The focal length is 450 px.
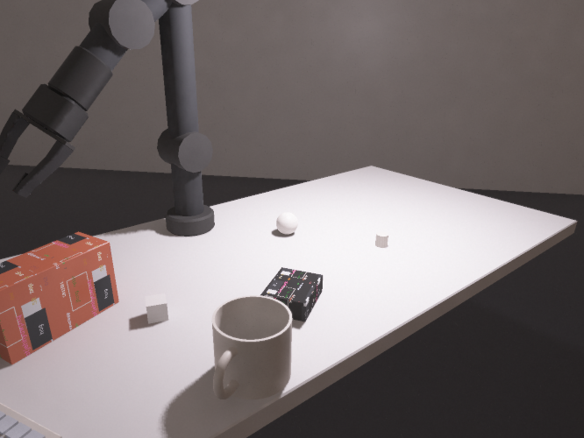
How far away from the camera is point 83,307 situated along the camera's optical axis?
0.585 m

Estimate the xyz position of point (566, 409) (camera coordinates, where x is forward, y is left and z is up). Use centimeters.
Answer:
(135.0, -80.7, -56.2)

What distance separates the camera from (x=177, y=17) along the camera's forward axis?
733mm

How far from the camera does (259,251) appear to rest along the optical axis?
0.802 m

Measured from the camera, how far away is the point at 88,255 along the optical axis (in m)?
0.576

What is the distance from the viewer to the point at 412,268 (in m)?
0.756

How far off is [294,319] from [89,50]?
490 mm

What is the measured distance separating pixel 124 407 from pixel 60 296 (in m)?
0.179

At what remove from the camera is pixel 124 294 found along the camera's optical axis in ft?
2.162

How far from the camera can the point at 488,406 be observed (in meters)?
1.353

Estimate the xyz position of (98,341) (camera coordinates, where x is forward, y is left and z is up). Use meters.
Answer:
(0.556, 0.245, -0.155)

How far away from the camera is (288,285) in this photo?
2.096 feet

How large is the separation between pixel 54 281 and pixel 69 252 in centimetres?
4.5

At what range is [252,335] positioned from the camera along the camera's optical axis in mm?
543

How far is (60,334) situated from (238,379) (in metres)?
0.260

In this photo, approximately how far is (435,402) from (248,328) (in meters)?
1.040

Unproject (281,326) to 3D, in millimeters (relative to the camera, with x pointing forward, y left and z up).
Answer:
(521, 13, -125)
